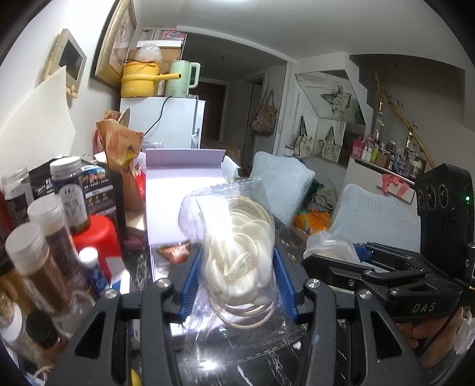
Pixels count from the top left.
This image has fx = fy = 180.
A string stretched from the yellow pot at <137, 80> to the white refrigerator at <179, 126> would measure 378 mm.
